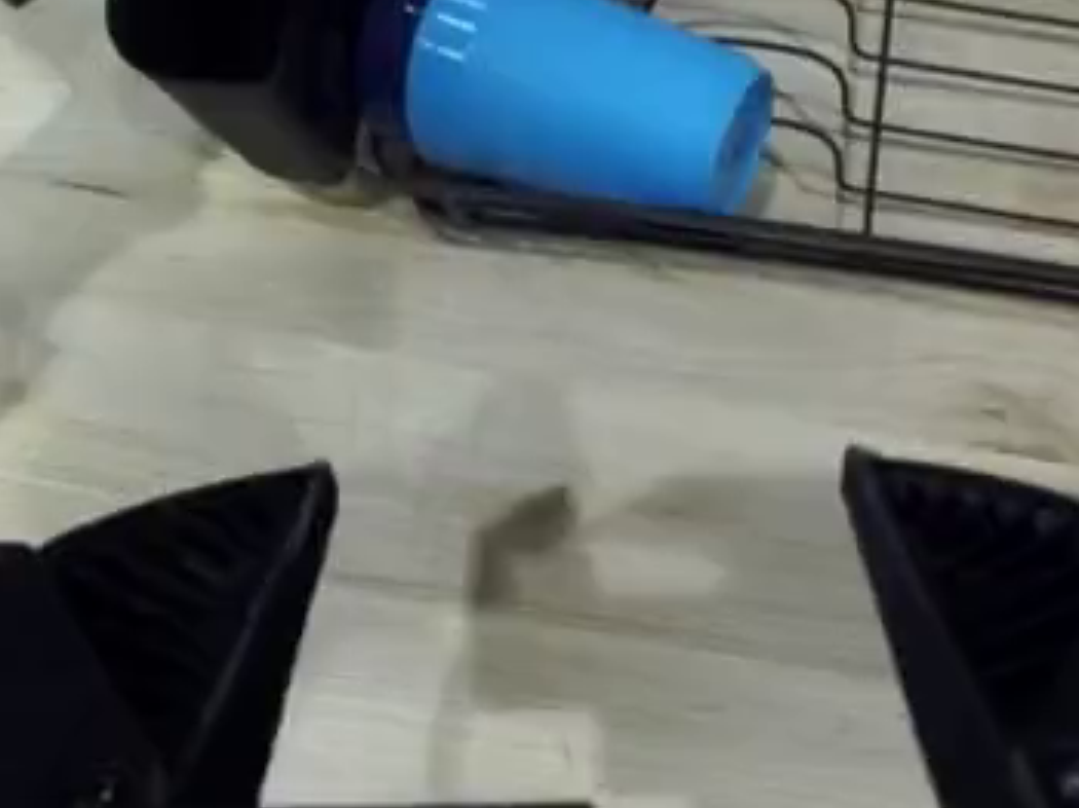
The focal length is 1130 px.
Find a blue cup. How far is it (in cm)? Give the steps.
Position in the image: (556, 94)
Edge pixels: (363, 32), (767, 133)
Size in pixels = √((767 − 363)² + (133 − 32)²) = 416 px
True size ≈ 13.3 cm
Distance from the camera = focal length × true size / size in pixels = 1130 × 13.3 / 416 = 36.1 cm
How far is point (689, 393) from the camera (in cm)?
43.5
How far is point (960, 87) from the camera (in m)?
0.452
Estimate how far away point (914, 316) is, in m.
0.439
